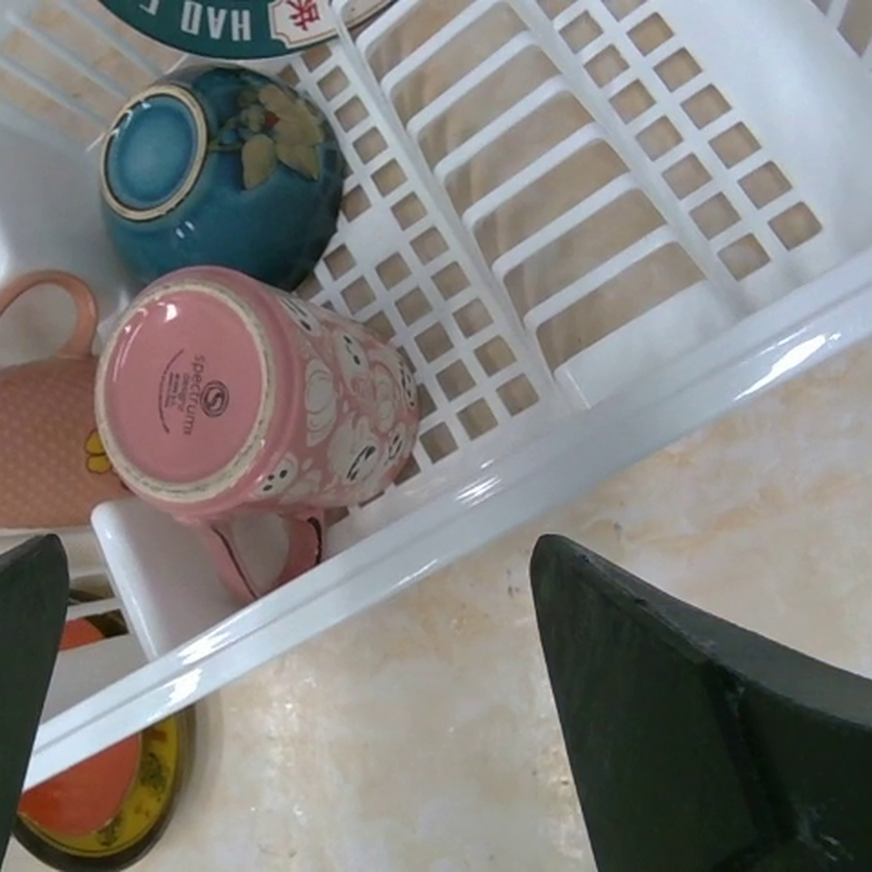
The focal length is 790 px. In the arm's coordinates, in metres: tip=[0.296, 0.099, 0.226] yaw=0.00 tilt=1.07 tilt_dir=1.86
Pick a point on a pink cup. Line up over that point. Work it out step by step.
Pink cup: at (258, 409)
Where the gripper would land: (419, 548)
Error right in the picture: about -0.059 m
Error up in the picture: about 0.044 m
Picture right, in the arm's axes = (cos(yaw), sin(yaw)) = (cos(0.00), sin(0.00)) = (1.000, 0.000)
Picture up, in the arm's axes = (-sin(yaw), cos(yaw)) = (0.000, 1.000)
Move = error right * picture right + error up * picture up = -0.059 * (1.000, 0.000) + 0.044 * (0.000, 1.000) = (-0.059, 0.044) m
Target = tip + move = (0.296, 0.099) + (-0.059, 0.044) = (0.237, 0.143) m
Length of the move = sqrt((-0.059)^2 + 0.044^2) = 0.074 m
Already lined up (within 0.02 m)? 0.074 >= 0.02, so no
